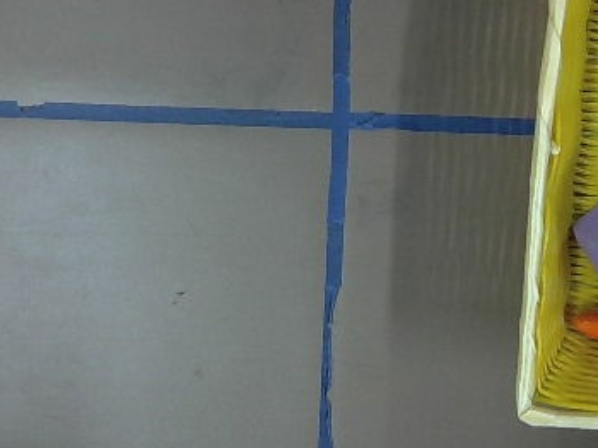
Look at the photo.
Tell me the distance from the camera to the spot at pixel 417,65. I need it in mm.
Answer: approximately 465 mm
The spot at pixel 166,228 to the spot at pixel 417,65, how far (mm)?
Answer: approximately 184 mm
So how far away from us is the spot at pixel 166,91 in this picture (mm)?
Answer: approximately 480 mm
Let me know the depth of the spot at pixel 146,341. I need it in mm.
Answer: approximately 519 mm
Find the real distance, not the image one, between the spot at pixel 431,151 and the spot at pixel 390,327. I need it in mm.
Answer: approximately 115 mm
